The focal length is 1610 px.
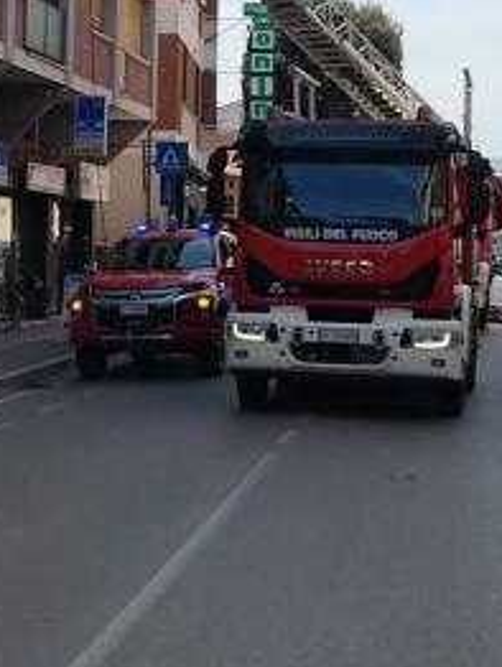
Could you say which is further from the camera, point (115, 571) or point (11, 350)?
point (11, 350)

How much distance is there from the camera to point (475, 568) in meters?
8.59

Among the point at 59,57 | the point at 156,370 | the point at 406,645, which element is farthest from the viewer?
the point at 59,57

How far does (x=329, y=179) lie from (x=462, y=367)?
88.1 inches

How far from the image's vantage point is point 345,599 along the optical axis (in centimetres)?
778

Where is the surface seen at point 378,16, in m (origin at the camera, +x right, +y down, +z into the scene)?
(5.53, -13.70, 69.13)

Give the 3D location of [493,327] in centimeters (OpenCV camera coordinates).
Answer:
(546, -16, 3681)

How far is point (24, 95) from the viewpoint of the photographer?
28689mm

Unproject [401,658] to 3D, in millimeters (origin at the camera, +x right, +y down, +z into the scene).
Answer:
(606, 1310, 6712)

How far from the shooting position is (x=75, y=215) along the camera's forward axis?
3532cm

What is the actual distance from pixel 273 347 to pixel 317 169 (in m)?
1.84

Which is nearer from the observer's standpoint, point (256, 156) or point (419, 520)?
point (419, 520)

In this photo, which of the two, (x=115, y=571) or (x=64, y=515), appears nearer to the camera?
(x=115, y=571)

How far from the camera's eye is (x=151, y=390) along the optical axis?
61.1 ft

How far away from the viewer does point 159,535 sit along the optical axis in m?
9.39

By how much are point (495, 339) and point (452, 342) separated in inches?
644

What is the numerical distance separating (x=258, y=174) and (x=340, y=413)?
2.53 metres

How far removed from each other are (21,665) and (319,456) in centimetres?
663

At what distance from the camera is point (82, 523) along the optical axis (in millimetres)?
9797

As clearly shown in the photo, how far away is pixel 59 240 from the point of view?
33.6 meters

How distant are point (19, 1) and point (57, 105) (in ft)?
18.3

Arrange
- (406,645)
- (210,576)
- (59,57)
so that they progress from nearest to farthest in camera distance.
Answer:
(406,645) < (210,576) < (59,57)

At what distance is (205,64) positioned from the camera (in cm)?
4703
